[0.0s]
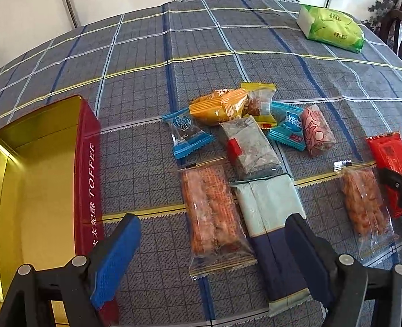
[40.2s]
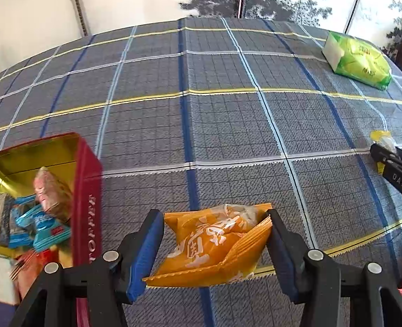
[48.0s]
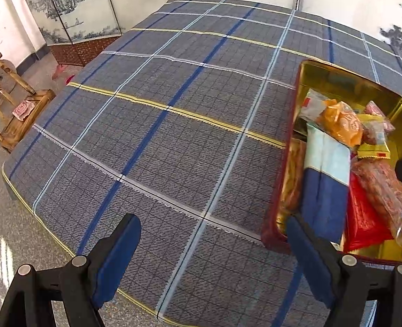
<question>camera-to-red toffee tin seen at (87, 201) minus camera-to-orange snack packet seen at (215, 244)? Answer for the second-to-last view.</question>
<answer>7.4 centimeters</answer>
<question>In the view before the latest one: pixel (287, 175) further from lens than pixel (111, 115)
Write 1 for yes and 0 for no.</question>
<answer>0</answer>
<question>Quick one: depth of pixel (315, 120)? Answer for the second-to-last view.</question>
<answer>24.9 centimeters</answer>
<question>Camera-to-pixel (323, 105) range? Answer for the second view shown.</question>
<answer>26.1 centimeters</answer>
